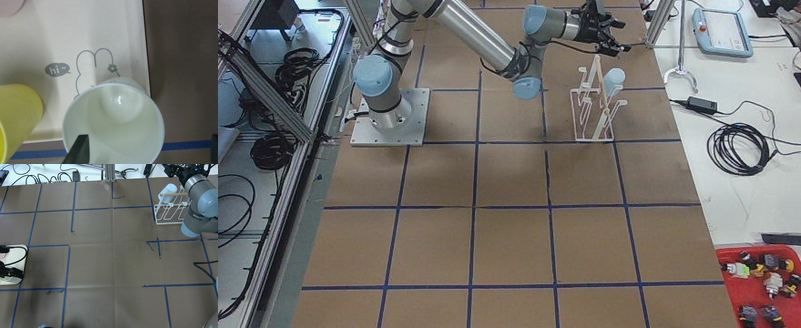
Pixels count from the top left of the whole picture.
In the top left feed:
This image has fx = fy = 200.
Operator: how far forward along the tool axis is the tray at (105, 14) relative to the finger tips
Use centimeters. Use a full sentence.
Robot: Along where the gripper points, the separation between its tips and the tray at (105, 14) is 7.2 cm.
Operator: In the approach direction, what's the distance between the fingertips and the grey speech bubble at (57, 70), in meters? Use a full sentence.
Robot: Looking down the gripper's axis, the fingertips are behind the grey speech bubble at (57, 70) by 0.073 m.
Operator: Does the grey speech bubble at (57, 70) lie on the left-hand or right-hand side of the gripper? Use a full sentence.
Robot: To bring the tool in line with the grey speech bubble at (57, 70), nudge it left.
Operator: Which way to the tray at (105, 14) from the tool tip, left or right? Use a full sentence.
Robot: The side of the gripper that the tray at (105, 14) is on is the left.
